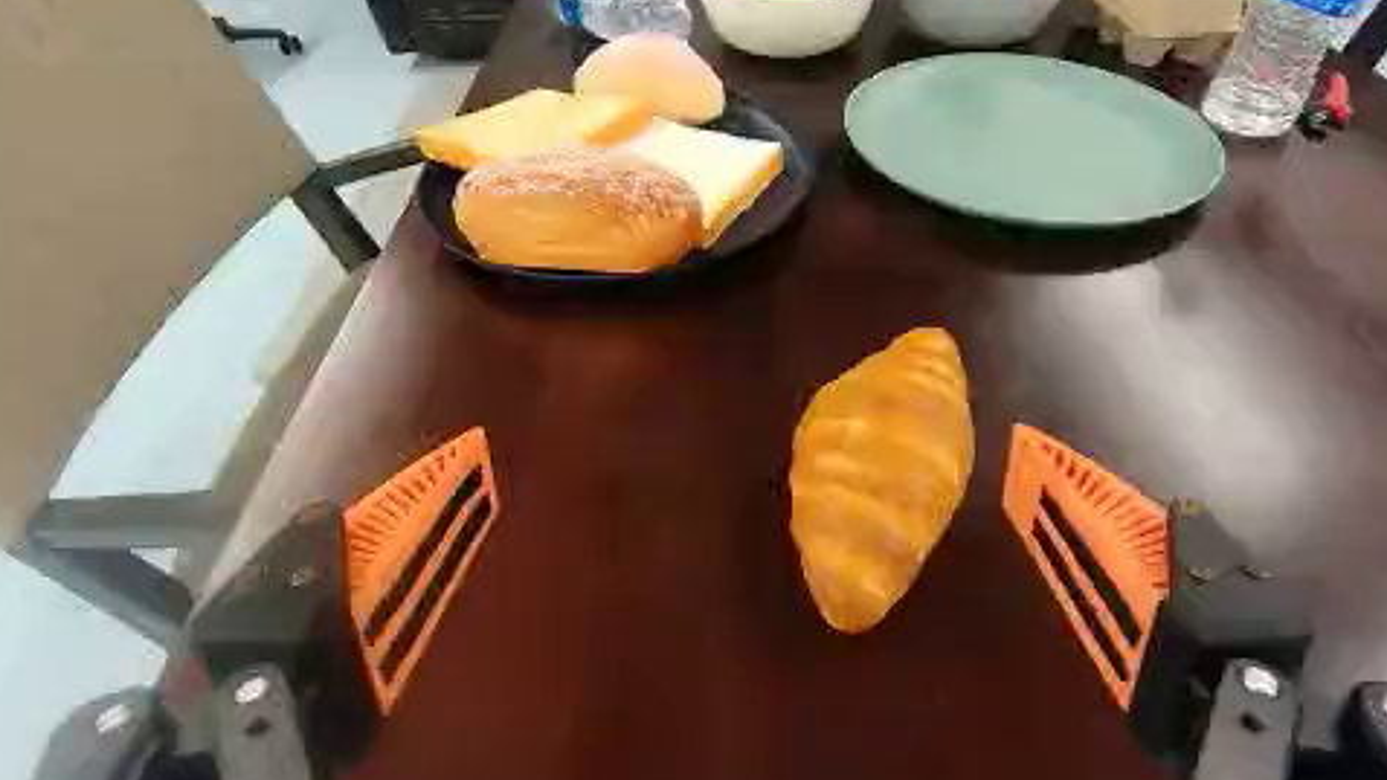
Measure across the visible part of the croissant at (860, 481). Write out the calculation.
Real span ≈ 6.5 cm
Edges: (787, 481), (967, 481)
Span in the image = 967 − 787 = 180 px
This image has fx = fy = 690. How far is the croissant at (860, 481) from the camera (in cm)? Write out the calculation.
Depth = focal length × real span / span in the image = 690 × 6.5 / 180 = 24.9 cm
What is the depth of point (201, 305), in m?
1.462
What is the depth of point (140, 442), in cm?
118.2
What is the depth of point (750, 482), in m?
0.286
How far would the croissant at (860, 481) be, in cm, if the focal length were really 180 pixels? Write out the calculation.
Depth = focal length × real span / span in the image = 180 × 6.5 / 180 = 6.5 cm
